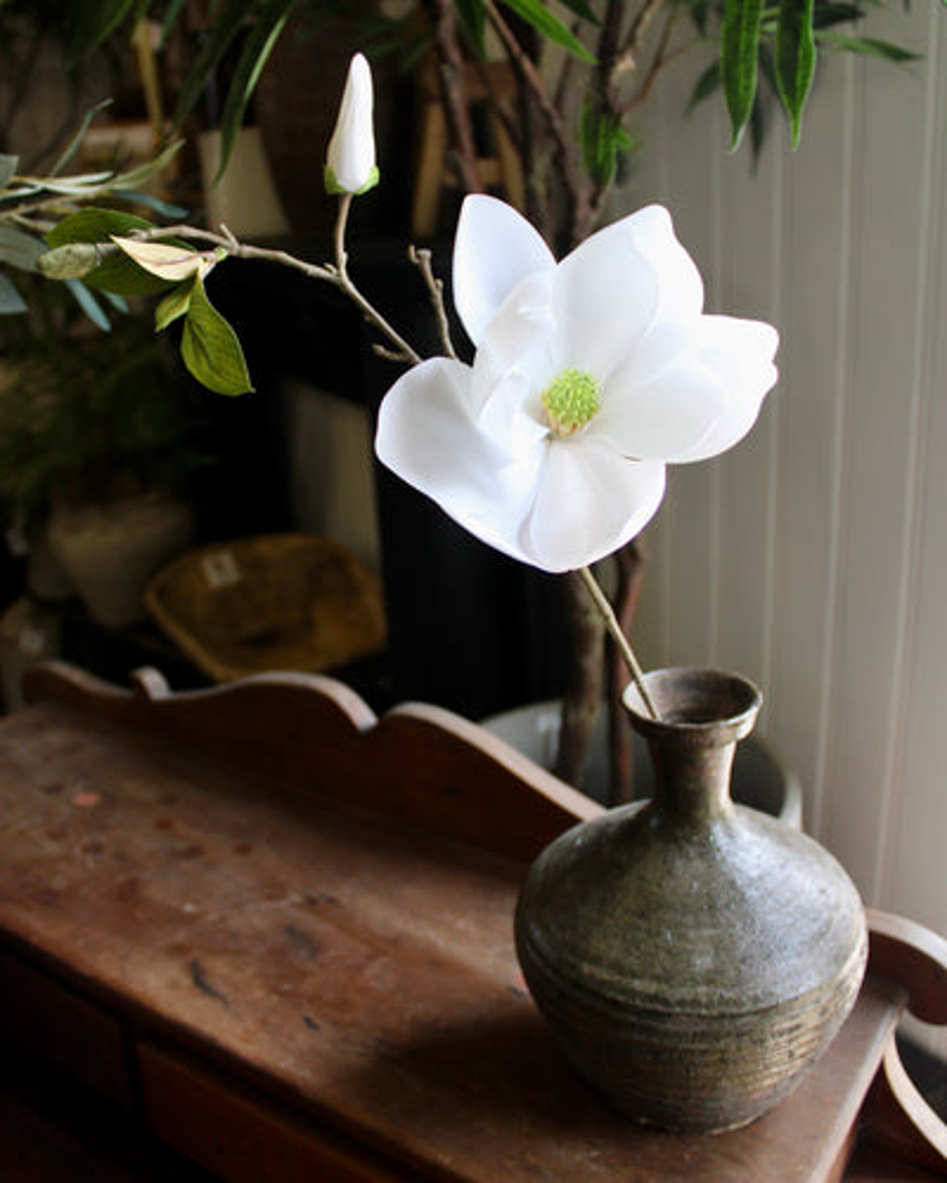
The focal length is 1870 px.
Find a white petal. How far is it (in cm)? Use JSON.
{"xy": [455, 453], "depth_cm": 93.4}
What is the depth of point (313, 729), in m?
1.455
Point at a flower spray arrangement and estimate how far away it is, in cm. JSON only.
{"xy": [529, 375], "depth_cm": 95.3}
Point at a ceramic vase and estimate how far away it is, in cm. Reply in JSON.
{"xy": [692, 931], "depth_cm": 99.4}
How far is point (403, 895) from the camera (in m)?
1.320
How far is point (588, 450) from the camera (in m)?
0.950
